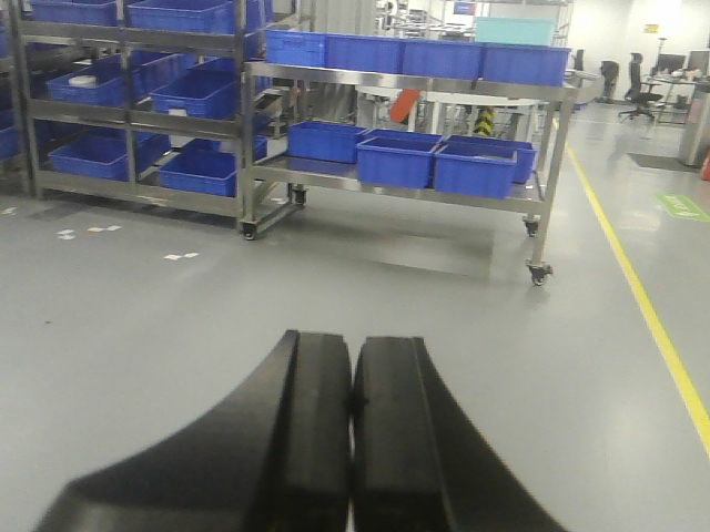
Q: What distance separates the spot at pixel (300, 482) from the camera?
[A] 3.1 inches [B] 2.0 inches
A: A
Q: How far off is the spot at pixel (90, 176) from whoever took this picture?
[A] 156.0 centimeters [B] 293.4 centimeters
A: B
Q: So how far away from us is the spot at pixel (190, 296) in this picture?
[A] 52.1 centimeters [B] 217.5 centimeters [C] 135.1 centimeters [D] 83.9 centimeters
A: B
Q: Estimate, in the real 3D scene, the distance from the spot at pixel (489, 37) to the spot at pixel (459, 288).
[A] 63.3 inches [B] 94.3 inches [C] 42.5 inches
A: C
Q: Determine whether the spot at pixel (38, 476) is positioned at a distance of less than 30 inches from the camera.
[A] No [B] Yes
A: A
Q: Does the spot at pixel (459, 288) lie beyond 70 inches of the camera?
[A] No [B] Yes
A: B
